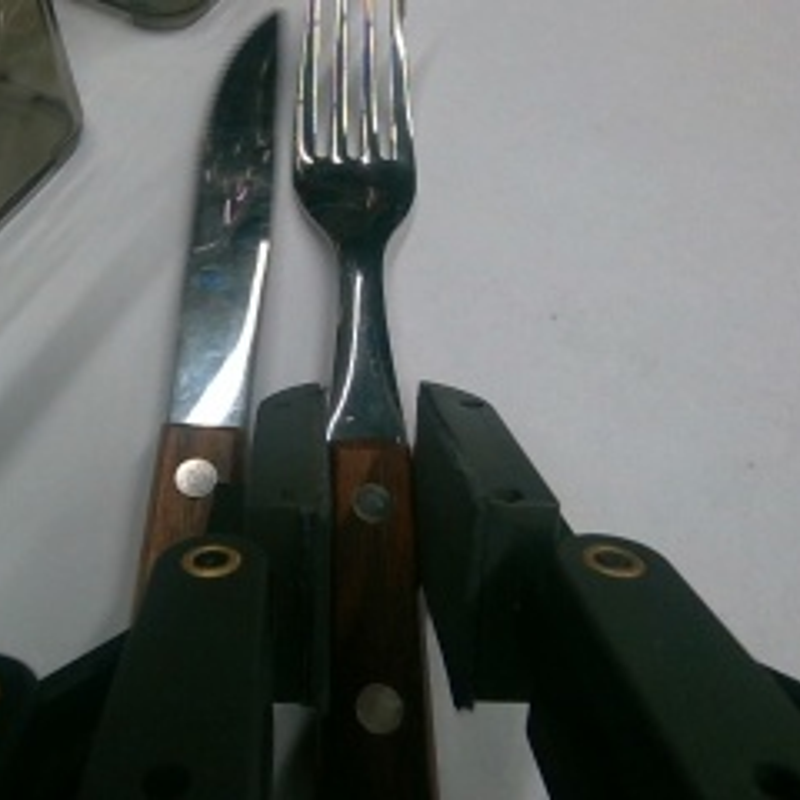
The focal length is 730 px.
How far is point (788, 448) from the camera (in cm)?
12.0
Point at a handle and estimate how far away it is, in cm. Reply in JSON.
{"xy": [378, 765], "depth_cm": 7.6}
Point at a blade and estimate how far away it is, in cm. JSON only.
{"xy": [228, 265], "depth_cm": 13.0}
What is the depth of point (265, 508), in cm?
7.4
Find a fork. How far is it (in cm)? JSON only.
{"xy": [355, 158], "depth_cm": 14.4}
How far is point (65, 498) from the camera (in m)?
0.113
